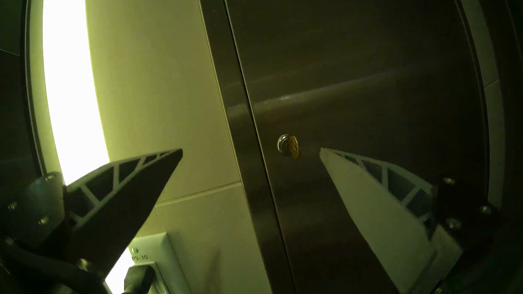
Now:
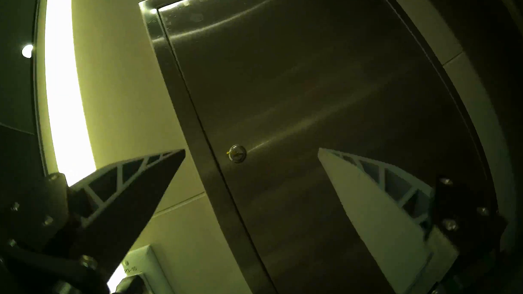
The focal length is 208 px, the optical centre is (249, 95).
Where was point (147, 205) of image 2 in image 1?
on the gripper
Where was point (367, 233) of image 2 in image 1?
on the gripper
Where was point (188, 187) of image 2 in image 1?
hidden
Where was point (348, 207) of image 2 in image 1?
on the gripper
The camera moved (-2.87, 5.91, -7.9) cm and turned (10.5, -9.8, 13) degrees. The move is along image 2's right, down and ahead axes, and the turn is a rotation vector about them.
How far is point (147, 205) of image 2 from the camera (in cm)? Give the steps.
Match in image 1: it moves with the camera, so can't triangulate
Estimated depth ≈ 8.1 cm
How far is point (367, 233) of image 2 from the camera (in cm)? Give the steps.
Match in image 1: it moves with the camera, so can't triangulate
Estimated depth ≈ 7.0 cm
